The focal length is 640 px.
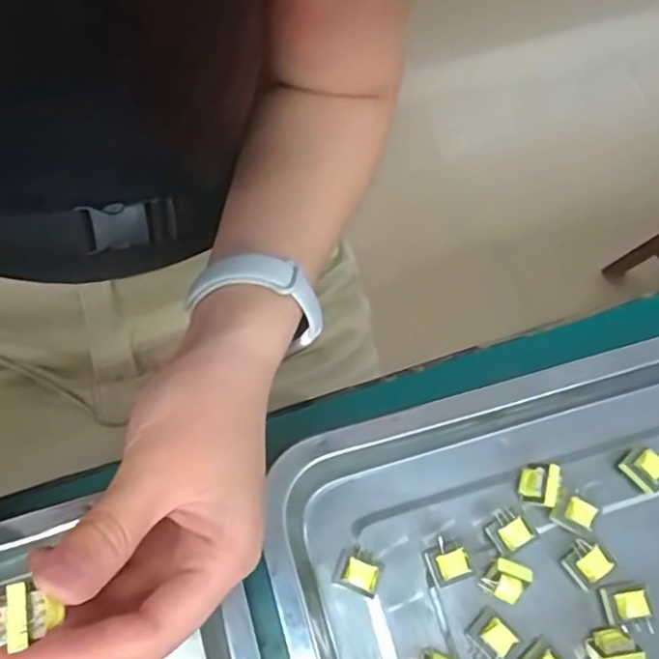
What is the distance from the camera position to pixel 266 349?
0.917 feet

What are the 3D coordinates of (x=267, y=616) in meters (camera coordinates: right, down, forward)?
(-0.027, 0.123, 0.275)

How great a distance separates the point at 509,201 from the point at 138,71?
177.2 cm

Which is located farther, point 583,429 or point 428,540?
point 583,429

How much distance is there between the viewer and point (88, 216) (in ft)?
1.251

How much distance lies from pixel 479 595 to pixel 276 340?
154 mm

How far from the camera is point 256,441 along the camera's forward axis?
0.260 m

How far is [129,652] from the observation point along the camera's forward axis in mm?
205

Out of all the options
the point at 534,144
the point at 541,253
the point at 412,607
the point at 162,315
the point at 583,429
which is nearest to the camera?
the point at 412,607

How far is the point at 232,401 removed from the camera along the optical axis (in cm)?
25.8

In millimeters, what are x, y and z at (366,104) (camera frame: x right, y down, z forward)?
(21, -129, 369)

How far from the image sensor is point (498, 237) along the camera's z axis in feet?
6.193

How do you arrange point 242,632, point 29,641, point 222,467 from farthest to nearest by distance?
point 242,632 → point 222,467 → point 29,641

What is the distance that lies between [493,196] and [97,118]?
1.822 m

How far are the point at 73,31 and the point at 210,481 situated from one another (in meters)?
0.261

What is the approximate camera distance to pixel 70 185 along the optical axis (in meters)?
0.367

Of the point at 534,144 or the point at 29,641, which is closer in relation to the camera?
the point at 29,641

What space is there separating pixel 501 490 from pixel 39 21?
34.5cm

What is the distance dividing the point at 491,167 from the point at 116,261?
1920mm

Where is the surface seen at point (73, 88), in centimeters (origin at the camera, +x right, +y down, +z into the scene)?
(-14.1, -13.3, 35.5)

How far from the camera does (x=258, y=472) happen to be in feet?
0.836

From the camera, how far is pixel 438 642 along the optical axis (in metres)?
0.292
